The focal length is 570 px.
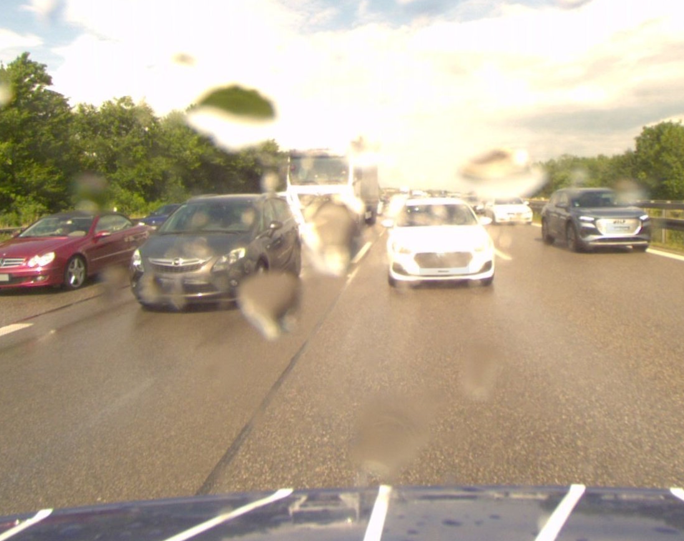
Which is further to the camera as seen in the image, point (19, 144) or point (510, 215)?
point (19, 144)

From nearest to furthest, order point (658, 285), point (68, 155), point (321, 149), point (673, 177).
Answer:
1. point (658, 285)
2. point (321, 149)
3. point (68, 155)
4. point (673, 177)

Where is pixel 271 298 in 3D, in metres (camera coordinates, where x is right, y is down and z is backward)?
(-1.11, 0.44, -9.76)

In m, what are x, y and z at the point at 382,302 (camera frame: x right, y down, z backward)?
(0.69, 0.47, -8.96)

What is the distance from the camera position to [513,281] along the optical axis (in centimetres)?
1032

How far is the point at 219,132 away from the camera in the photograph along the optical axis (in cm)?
4916

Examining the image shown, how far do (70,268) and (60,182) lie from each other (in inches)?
878

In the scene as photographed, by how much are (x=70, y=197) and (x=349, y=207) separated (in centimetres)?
1752

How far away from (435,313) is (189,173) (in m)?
42.8

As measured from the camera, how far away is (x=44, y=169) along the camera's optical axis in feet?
93.4

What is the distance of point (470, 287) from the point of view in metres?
9.82

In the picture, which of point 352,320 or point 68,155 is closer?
point 352,320

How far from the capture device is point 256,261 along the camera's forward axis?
27.6ft

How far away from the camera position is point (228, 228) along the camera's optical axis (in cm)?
1057

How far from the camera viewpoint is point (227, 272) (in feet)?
26.3

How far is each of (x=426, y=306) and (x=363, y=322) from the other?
4.64ft

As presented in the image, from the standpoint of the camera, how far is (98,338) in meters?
7.38

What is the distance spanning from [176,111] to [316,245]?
35465 mm

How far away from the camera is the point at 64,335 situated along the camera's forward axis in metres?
7.77

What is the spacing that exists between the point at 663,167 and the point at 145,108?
6197 centimetres

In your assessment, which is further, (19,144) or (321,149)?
(19,144)

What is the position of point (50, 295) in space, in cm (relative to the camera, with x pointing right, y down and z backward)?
(-524, 38, -1100)

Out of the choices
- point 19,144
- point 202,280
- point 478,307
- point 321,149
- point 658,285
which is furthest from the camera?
point 19,144
